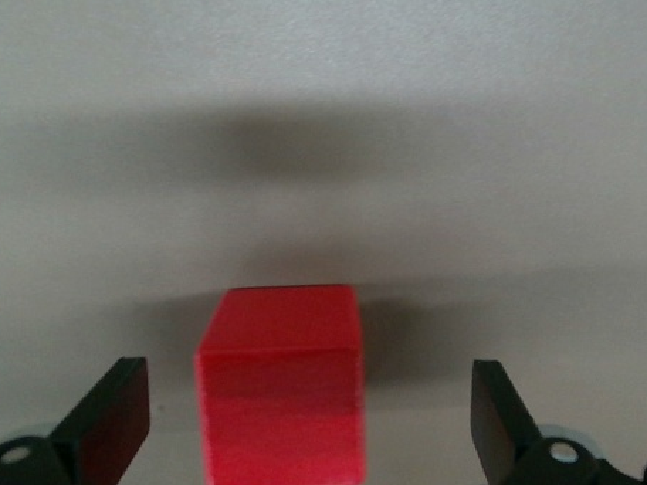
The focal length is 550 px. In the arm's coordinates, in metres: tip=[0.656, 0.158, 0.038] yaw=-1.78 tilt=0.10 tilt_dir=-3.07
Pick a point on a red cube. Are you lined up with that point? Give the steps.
Red cube: pixel (280, 353)
Spot straight below the gripper: (311, 372)
Offset right in the picture ~ -0.009 m
Offset up in the picture ~ 0.006 m
Picture right, in the arm's axes = (cos(yaw), sin(yaw)) = (cos(-1.78), sin(-1.78)) = (-0.208, -0.978)
Picture up, in the arm's axes = (-sin(yaw), cos(yaw)) = (0.978, -0.208)
Move = offset right * picture right + offset up * picture up = -0.009 * (-0.208, -0.978) + 0.006 * (0.978, -0.208) = (0.008, 0.008) m
Target = tip + move = (0.656, 0.158) + (0.008, 0.008) = (0.664, 0.166) m
Distance to move = sqrt(0.008**2 + 0.008**2) = 0.011 m
Lined up (within 0.02 m)? 0.011 < 0.02, so yes
